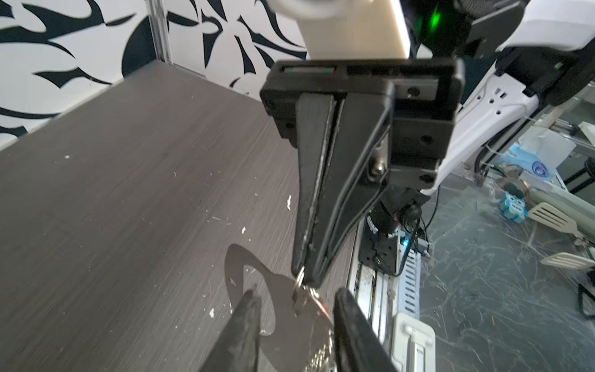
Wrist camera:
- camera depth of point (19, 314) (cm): 36.0
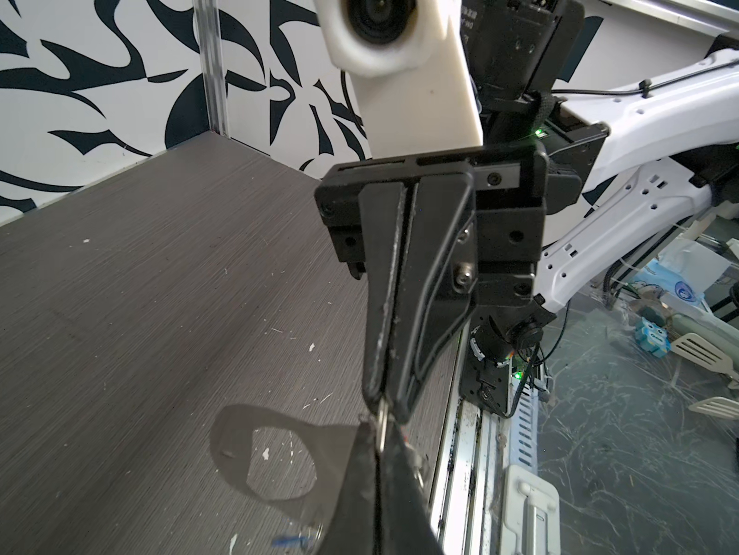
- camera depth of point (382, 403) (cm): 8.9
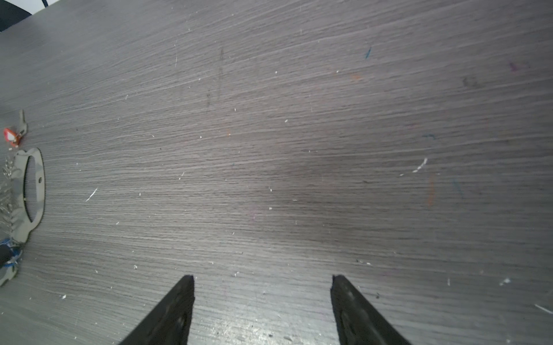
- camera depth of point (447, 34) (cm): 13.9
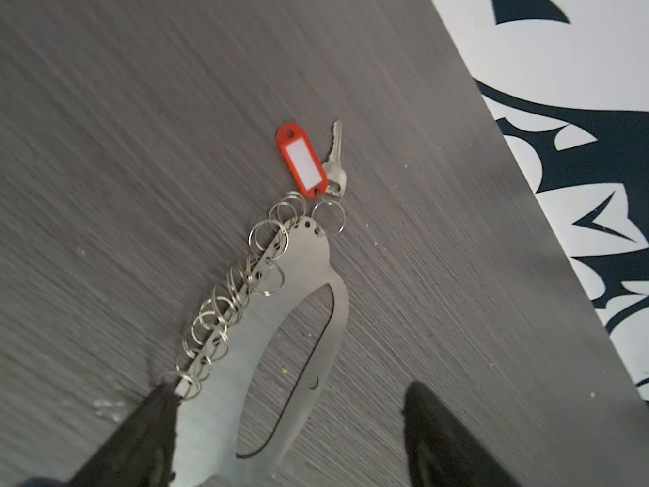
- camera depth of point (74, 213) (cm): 13.5
